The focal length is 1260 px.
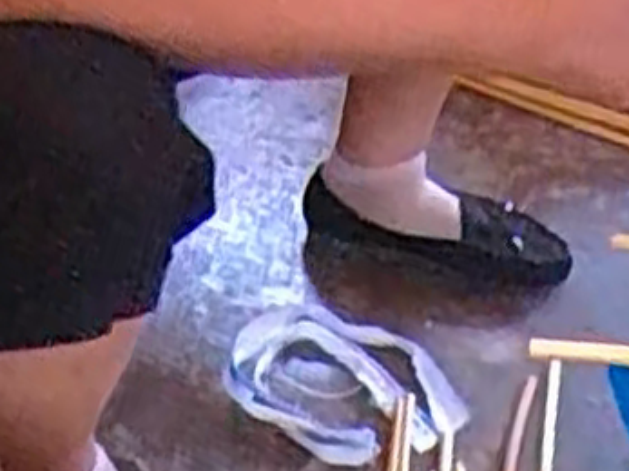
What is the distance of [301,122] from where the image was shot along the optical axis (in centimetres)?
126.5

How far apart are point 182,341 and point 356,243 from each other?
0.690 ft

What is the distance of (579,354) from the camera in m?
0.60

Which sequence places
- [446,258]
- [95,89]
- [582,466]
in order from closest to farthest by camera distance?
1. [95,89]
2. [582,466]
3. [446,258]

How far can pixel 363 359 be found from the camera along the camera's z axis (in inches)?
40.61

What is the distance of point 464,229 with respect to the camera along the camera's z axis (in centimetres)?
112.5

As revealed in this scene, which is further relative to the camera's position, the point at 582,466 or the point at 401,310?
the point at 401,310

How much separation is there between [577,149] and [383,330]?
405 mm

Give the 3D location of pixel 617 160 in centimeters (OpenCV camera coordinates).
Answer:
(31.0, -7.7, 133.0)

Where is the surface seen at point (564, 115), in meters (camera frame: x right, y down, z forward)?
(0.254, -0.123, 1.314)

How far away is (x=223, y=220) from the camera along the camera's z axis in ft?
3.83

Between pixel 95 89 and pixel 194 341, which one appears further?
pixel 194 341

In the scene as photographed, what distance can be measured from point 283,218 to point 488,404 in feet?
0.89

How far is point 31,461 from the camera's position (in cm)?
77.5

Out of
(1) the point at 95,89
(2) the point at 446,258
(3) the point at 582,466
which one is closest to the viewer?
(1) the point at 95,89

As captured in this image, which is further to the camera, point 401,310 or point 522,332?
point 401,310

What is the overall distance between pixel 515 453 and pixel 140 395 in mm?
300

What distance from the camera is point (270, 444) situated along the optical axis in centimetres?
95.8

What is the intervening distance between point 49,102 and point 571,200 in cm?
75.0

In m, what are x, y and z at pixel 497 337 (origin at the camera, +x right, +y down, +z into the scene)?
(0.149, 0.084, 1.050)

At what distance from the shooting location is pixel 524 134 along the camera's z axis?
1.35m

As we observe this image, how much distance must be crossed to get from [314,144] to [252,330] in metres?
0.25

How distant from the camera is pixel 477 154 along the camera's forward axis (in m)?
1.35
